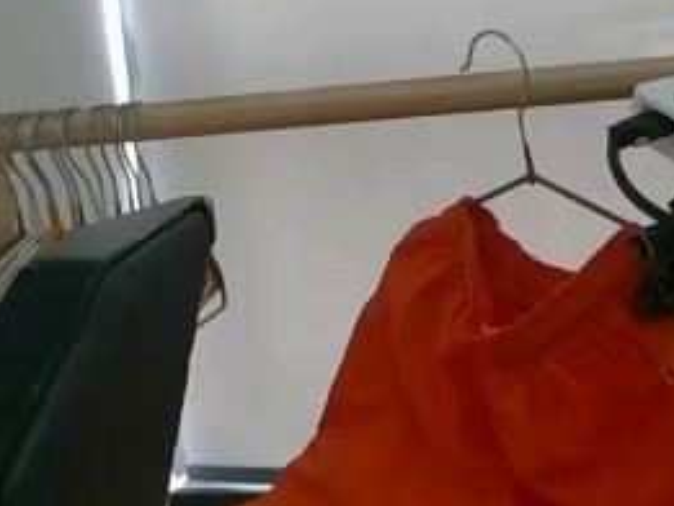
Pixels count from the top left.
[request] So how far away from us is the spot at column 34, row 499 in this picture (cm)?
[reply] Depth: 6.9 cm.
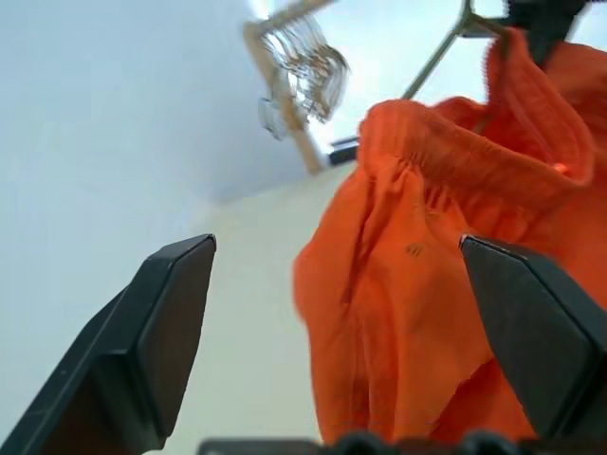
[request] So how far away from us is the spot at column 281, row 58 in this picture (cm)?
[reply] Depth: 75.5 cm.
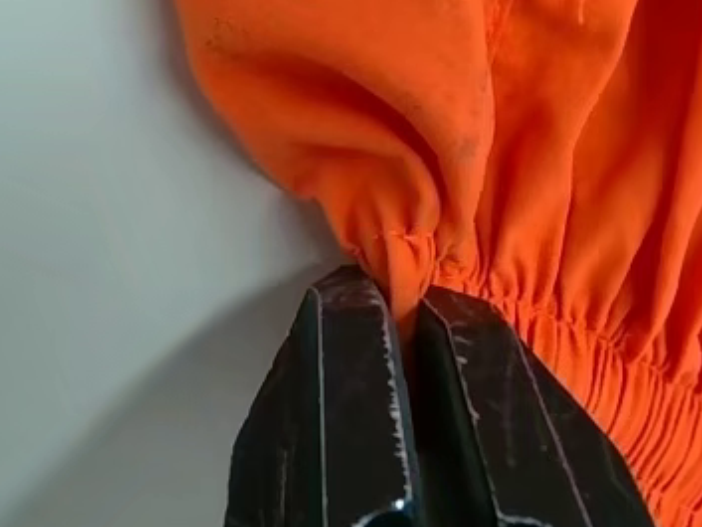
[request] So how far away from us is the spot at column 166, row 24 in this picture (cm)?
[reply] Depth: 9.2 cm.
